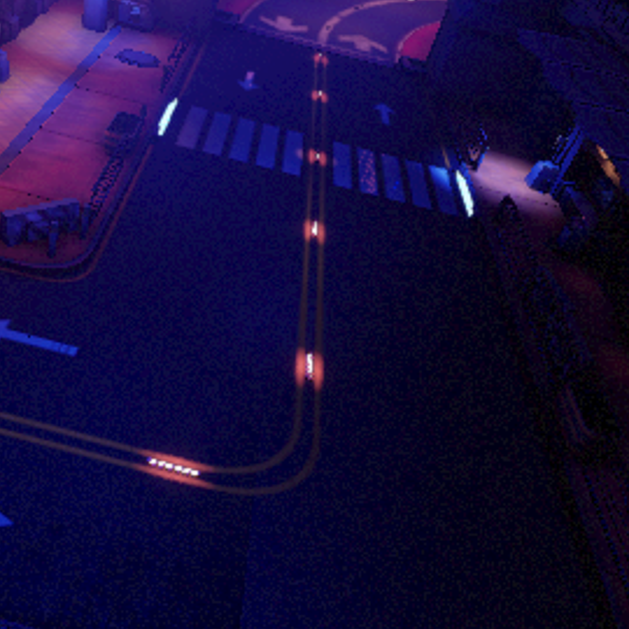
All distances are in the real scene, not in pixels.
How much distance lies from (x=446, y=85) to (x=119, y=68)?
695 inches

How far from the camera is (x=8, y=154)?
24.5m

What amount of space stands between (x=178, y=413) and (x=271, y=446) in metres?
2.28

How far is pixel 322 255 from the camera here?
25.6m

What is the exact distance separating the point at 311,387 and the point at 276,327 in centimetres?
254

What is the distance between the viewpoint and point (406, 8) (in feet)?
201

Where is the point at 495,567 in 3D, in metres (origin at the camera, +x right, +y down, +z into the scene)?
(3.65, 5.39, 16.32)

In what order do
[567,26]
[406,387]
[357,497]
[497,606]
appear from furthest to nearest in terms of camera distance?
1. [567,26]
2. [406,387]
3. [357,497]
4. [497,606]

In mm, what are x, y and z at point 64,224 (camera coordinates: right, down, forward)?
(-7454, -2648, 21469)

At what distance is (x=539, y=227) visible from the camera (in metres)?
32.1

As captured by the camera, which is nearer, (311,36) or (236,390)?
(236,390)

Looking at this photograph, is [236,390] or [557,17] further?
[557,17]

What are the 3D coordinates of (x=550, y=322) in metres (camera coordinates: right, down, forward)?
(6.57, 0.42, 23.98)

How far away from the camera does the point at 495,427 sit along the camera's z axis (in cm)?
2051

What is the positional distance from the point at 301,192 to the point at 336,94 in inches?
495

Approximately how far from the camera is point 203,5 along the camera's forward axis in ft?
133

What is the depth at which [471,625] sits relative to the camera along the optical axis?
14.8 meters

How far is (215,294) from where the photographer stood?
21646 mm

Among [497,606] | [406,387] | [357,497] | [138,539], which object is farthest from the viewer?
[406,387]

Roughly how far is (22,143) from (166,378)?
41.3 feet

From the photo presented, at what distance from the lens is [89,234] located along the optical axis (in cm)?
2192

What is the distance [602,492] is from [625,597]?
275cm

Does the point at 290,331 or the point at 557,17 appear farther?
the point at 557,17
